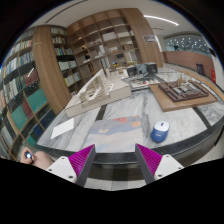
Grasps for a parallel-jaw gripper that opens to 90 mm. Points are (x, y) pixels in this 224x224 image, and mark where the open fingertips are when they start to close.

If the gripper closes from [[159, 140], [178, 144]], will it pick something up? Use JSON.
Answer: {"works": false, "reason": "finger_hits_object"}

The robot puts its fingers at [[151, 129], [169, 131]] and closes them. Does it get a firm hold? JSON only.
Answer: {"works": true}

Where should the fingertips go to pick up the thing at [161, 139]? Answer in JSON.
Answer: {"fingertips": [[150, 130], [169, 136]]}

